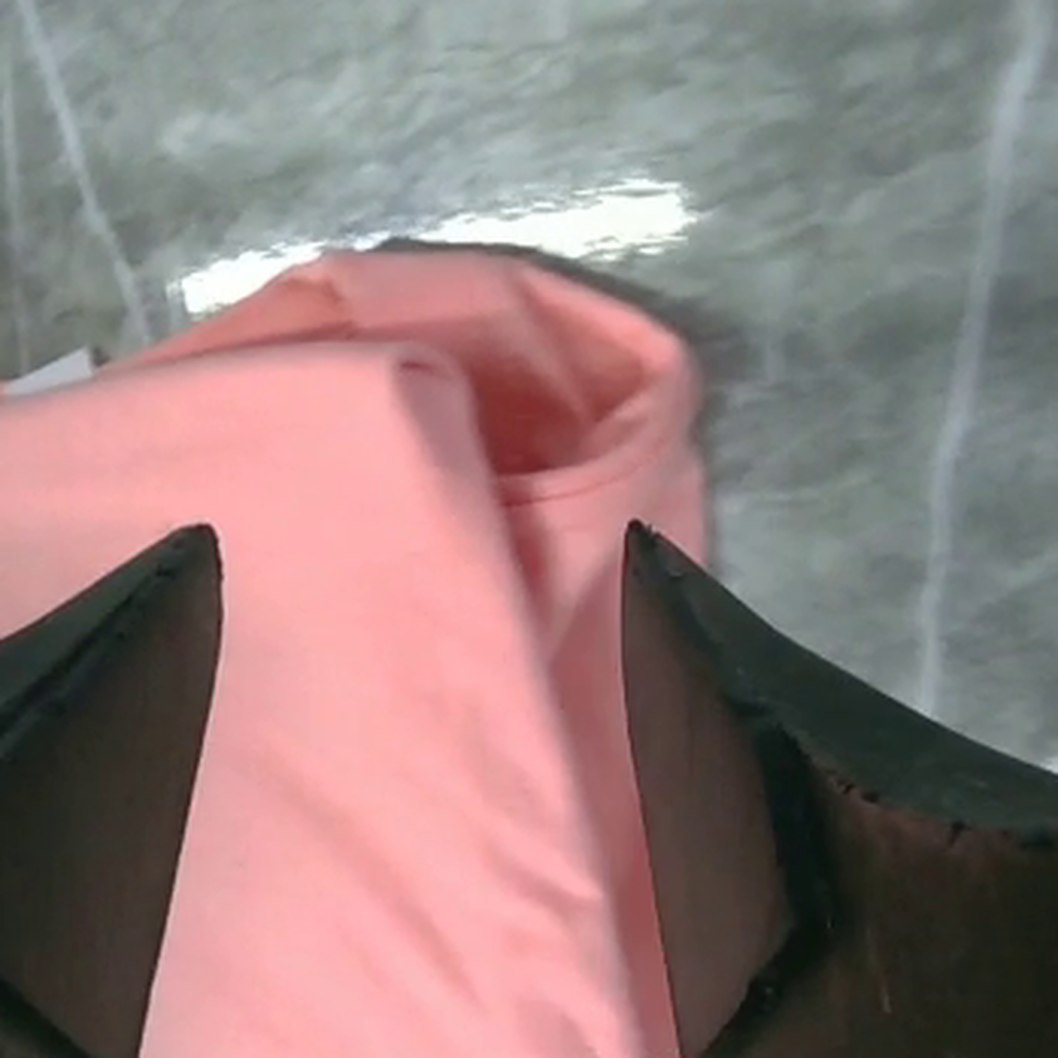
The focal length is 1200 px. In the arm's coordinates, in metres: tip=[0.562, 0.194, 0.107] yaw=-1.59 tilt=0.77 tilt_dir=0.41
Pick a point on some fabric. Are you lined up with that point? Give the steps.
Fabric: at (416, 441)
Where the gripper would land if it went straight down: (553, 466)
Gap right in the image ≈ -0.017 m
Gap up in the image ≈ 0.006 m
Image right, in the arm's axes = (cos(yaw), sin(yaw)) = (cos(-1.59), sin(-1.59)) = (-0.019, -1.000)
Image up, in the arm's axes = (-sin(yaw), cos(yaw)) = (1.000, -0.019)
Move = gap right × image right + gap up × image up = -0.017 × (-0.019, -1.000) + 0.006 × (1.000, -0.019) = (0.006, 0.017) m
Goal = tip + move = (0.562, 0.194) + (0.006, 0.017) = (0.568, 0.211) m
Length of the move = √(0.006² + 0.017²) = 0.018 m
Lined up (within 0.02 m)? 0.018 < 0.02, so yes
